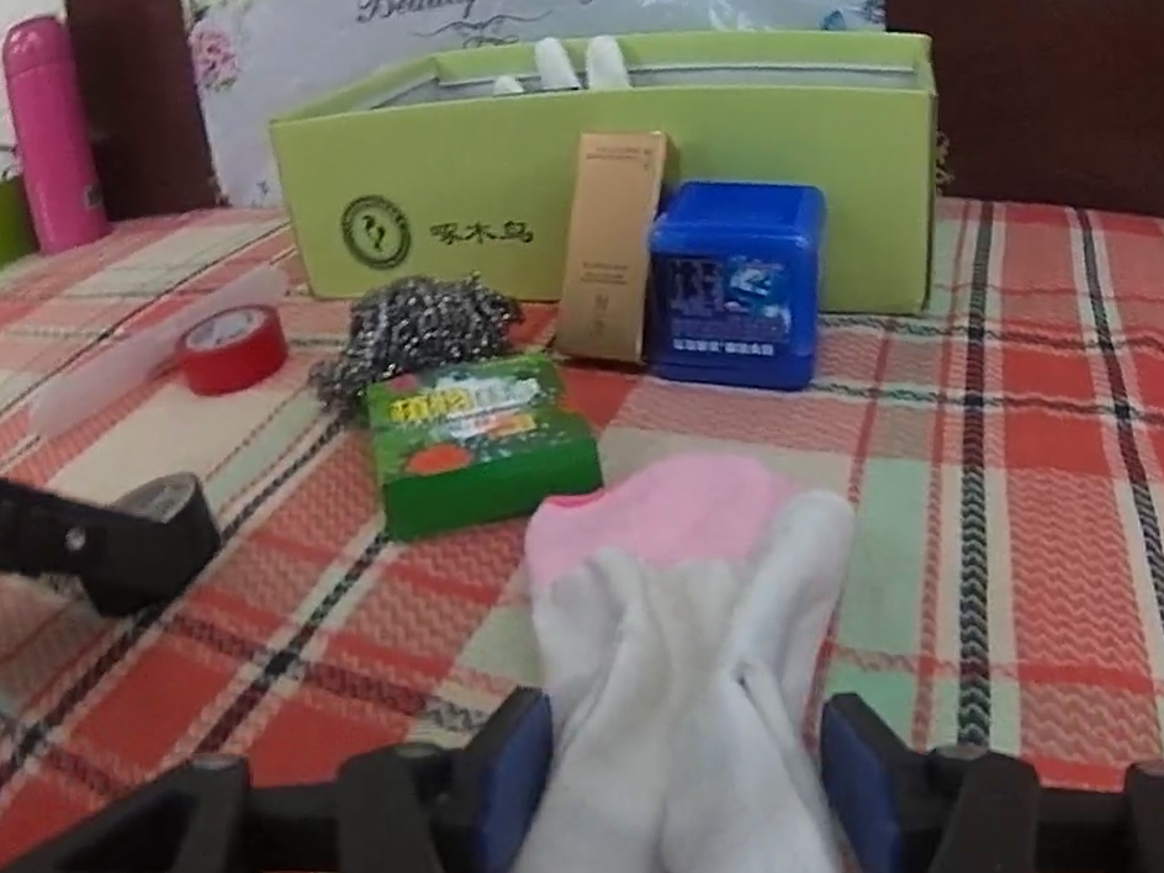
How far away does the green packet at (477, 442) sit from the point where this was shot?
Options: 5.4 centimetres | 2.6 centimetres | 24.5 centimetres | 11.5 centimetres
24.5 centimetres

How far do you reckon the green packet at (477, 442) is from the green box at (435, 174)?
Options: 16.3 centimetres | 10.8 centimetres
16.3 centimetres

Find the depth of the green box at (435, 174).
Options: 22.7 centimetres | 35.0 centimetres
35.0 centimetres

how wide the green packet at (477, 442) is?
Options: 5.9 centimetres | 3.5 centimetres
5.9 centimetres

